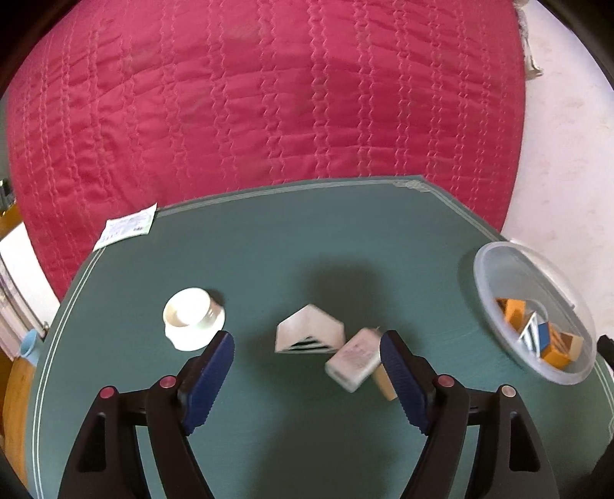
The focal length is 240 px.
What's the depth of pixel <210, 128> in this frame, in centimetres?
38 centimetres

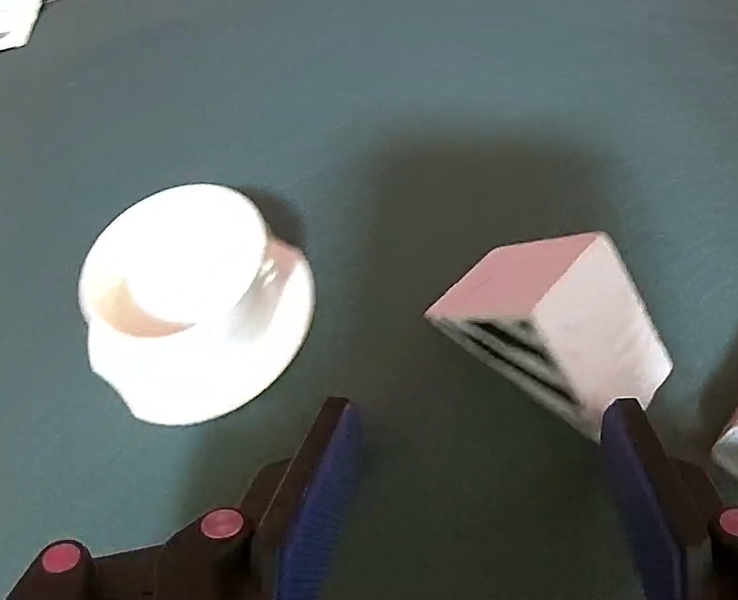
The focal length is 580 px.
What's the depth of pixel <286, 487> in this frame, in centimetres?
9 centimetres

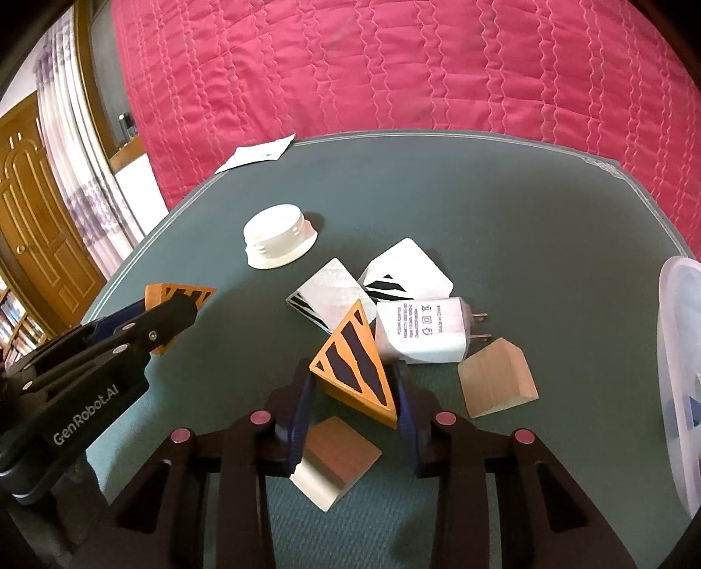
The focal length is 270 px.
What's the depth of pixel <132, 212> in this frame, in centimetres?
129 centimetres

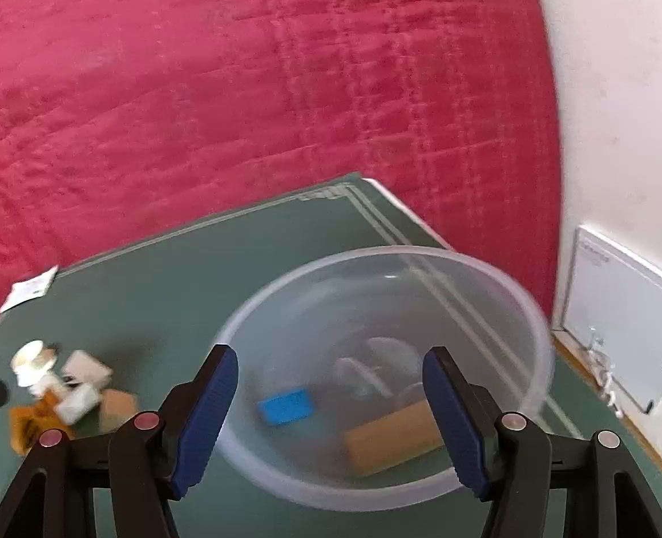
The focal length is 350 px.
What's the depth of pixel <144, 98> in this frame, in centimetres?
49 centimetres

